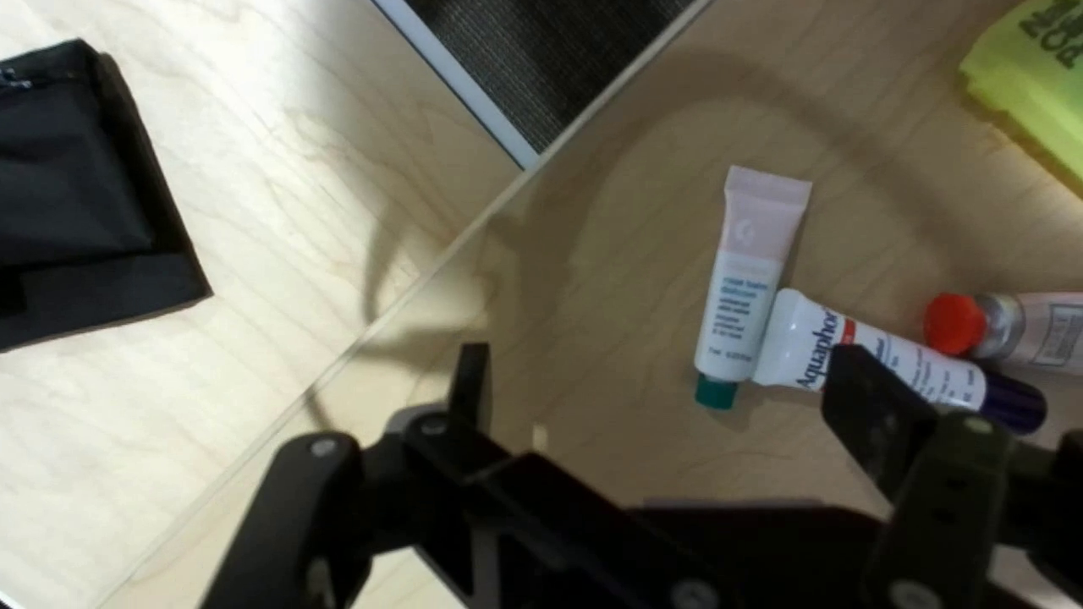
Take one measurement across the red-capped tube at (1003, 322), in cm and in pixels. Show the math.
Real size ≈ 2.0 cm
Edges: (1003, 294), (1003, 364)
Apparent size = 364 - 294 = 70 px
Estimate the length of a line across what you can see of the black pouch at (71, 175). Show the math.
Real size ≈ 10.7 cm
Edges: (42, 49), (107, 326)
Apparent size = √((107 - 42)² + (326 - 49)²) = 285 px
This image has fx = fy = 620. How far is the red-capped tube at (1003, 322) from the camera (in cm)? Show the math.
Distance from the camera = focal length × real size / apparent size = 620 × 2.0 / 70 = 17.7 cm
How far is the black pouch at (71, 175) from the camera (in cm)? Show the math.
Distance from the camera = focal length × real size / apparent size = 620 × 10.7 / 285 = 23.3 cm
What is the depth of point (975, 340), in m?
0.172
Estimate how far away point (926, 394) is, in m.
0.176
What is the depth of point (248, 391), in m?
0.276
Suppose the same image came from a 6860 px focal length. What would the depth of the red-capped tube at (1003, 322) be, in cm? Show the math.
Distance from the camera = focal length × real size / apparent size = 6860 × 2.0 / 70 = 196.0 cm
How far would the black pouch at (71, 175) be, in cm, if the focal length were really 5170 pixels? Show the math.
Distance from the camera = focal length × real size / apparent size = 5170 × 10.7 / 285 = 194.1 cm
